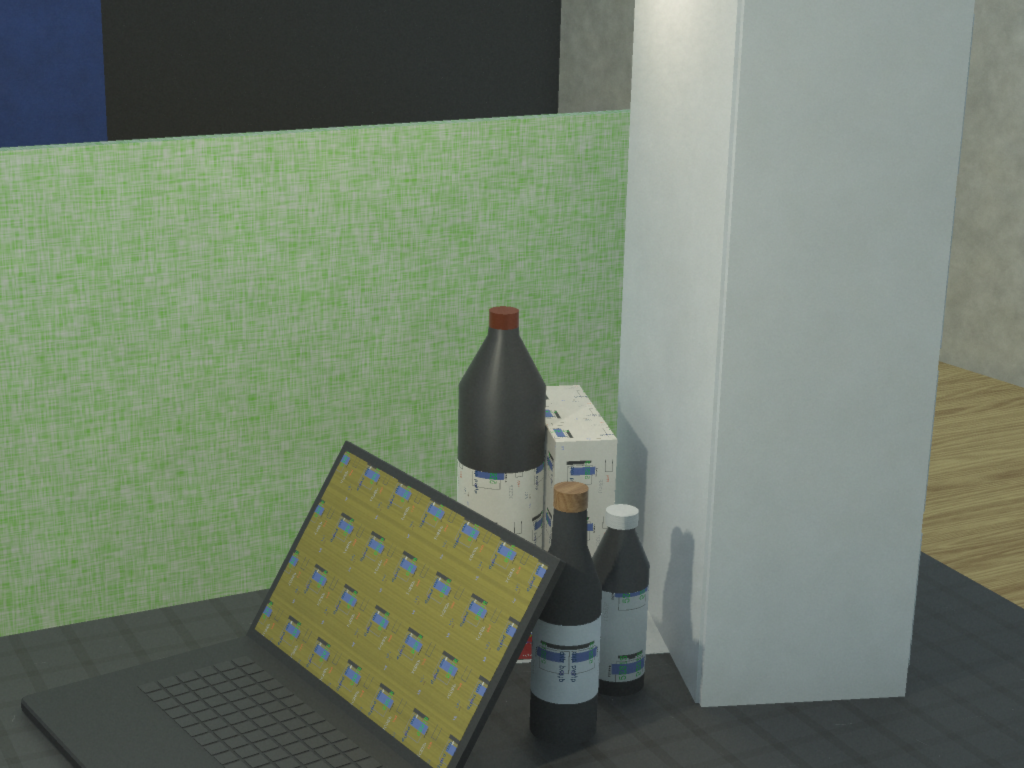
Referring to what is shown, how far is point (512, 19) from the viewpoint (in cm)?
593.0

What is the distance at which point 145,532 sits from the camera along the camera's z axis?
2145mm

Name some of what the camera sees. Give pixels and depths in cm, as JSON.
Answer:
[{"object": "laptop", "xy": [334, 646], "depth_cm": 162.3}]

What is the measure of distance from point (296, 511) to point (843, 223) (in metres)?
0.96

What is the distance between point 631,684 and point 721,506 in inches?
7.94

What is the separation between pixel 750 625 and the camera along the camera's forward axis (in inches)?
63.37

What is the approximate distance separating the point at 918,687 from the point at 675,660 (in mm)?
230

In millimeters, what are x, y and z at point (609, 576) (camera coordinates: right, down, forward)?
(89, 175, 1610)

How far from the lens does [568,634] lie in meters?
1.52

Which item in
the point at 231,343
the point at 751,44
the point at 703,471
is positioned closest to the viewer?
the point at 751,44

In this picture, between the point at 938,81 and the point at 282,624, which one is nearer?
the point at 938,81

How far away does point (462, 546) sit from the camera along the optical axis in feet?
5.10

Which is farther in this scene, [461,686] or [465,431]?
[465,431]

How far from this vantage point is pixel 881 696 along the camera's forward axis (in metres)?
1.65

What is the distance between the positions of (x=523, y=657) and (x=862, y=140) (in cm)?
59.4

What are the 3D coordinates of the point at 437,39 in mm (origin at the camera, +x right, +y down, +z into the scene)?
(-243, -1123, 5767)

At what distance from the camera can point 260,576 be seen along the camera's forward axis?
2.23 metres

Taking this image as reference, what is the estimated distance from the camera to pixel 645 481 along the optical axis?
1820 mm
